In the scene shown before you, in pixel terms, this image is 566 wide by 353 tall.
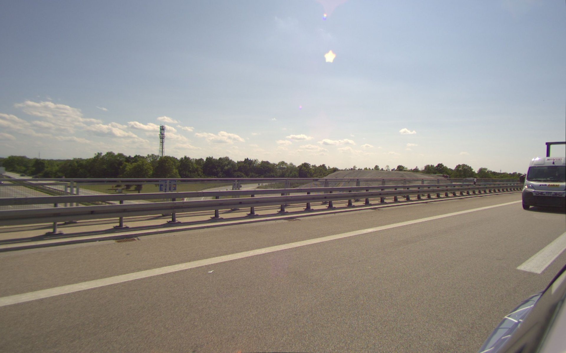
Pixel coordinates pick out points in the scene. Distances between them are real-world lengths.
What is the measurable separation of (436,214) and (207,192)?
844cm

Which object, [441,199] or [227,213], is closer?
[227,213]

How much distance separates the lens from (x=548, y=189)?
12.8 metres

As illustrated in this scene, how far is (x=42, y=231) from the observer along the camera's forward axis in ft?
22.0

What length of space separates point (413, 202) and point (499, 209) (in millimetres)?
3603

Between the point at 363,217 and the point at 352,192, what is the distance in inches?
99.2

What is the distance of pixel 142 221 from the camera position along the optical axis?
8227 mm

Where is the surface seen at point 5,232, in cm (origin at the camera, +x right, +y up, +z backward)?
(-603, -126, -644)

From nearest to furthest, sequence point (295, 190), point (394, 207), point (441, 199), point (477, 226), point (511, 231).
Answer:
point (511, 231)
point (477, 226)
point (295, 190)
point (394, 207)
point (441, 199)

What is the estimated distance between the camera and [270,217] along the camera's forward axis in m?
9.47

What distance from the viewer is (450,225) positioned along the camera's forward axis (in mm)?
8757

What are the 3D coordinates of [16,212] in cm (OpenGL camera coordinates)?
(-532, -76, -593)

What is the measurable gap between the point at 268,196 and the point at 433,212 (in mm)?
6651

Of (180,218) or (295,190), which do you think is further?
(295,190)

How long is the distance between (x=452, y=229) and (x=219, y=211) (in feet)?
23.5

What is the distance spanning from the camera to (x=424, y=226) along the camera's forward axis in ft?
28.1

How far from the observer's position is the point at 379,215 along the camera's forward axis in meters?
10.8

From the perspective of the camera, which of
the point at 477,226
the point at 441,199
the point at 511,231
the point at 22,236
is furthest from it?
the point at 441,199

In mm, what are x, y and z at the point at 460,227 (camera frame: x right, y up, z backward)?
(5175, -1495, -8372)

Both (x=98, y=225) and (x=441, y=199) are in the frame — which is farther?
(x=441, y=199)

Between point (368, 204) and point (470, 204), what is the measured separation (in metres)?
5.76

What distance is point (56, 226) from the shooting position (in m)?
6.60

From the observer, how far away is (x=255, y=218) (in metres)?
9.22
